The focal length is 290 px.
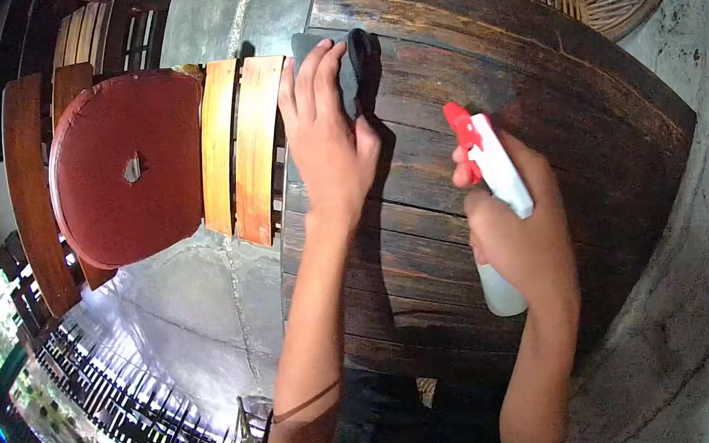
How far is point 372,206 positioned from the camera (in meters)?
0.33

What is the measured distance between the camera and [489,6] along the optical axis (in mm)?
211

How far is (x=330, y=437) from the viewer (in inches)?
12.95

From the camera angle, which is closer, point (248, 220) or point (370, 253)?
point (370, 253)

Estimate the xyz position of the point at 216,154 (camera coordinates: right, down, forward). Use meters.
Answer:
(-0.337, -0.157, 0.626)

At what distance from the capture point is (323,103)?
232 mm

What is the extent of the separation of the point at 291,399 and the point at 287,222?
206mm

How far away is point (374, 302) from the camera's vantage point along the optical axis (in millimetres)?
389

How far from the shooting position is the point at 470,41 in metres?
0.23

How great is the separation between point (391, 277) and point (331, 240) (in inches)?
4.93

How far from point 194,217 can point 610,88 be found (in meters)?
0.85

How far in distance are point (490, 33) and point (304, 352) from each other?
373mm

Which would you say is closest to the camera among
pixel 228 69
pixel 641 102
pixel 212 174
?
pixel 641 102

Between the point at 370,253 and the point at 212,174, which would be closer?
the point at 370,253

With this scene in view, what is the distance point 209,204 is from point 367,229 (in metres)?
0.52

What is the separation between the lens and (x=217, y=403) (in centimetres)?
204.3

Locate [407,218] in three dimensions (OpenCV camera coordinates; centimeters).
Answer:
(6.1, -0.4, 32.8)

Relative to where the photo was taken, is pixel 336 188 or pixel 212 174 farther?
pixel 212 174

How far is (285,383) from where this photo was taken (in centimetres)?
25.4

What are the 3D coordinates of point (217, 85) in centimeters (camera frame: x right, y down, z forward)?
(-32.6, -30.7, 55.7)

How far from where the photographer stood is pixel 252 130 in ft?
1.93

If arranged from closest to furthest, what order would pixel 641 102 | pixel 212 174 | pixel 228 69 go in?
pixel 641 102, pixel 228 69, pixel 212 174

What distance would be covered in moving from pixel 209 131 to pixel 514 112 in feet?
2.09
